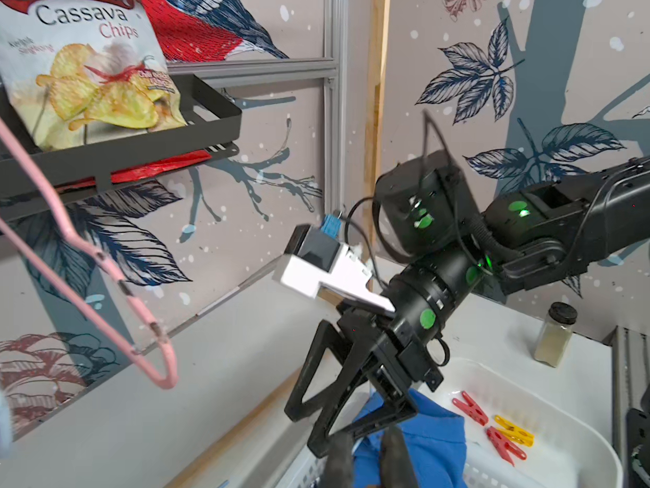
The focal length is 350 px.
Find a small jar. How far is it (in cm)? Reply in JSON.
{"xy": [555, 334], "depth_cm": 60.9}
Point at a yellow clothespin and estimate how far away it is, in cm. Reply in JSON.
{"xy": [521, 436], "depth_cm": 51.1}
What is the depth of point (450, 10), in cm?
68.3
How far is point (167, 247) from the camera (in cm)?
67.3
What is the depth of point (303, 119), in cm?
87.2
